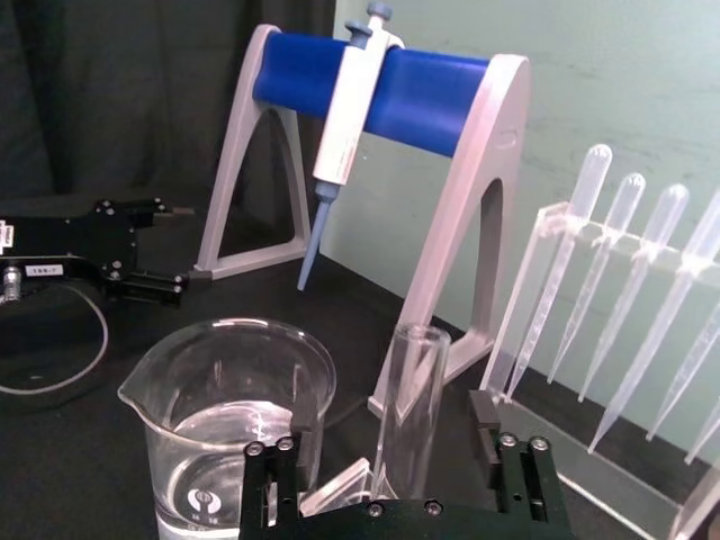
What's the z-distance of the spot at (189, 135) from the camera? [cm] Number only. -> 77.3
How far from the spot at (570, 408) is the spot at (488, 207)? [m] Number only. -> 0.206
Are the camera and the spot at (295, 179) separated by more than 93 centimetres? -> No
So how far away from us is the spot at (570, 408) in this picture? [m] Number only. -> 0.406
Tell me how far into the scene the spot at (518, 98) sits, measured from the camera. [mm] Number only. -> 297
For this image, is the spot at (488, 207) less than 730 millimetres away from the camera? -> Yes
